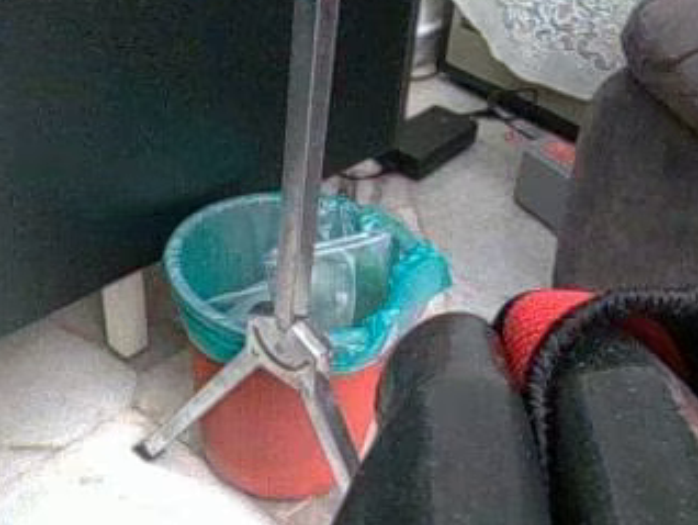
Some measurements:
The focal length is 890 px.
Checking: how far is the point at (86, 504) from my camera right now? ~901 millimetres
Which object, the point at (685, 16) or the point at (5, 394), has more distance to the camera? the point at (5, 394)
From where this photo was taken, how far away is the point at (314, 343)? ~721 millimetres
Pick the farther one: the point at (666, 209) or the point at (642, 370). the point at (666, 209)
